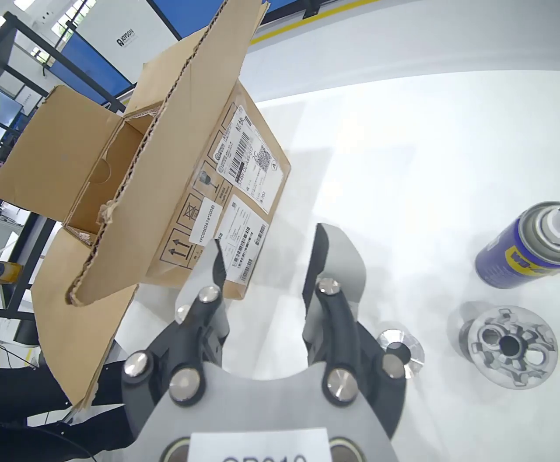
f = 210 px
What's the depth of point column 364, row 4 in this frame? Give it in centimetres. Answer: Roughly 147.6 cm
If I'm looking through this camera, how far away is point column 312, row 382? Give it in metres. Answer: Roughly 0.060 m
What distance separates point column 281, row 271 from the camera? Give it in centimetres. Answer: Roughly 30.6 cm
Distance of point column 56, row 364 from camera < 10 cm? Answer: No
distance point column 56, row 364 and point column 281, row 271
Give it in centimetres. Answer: Roughly 26.5 cm
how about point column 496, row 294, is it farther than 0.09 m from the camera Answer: Yes
